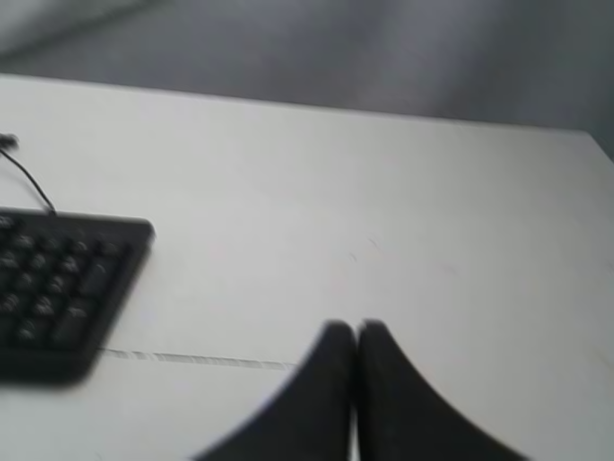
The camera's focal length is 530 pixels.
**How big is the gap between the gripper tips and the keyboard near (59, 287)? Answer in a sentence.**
The distance separating the keyboard near (59, 287) from the fingertips is 28.4 cm.

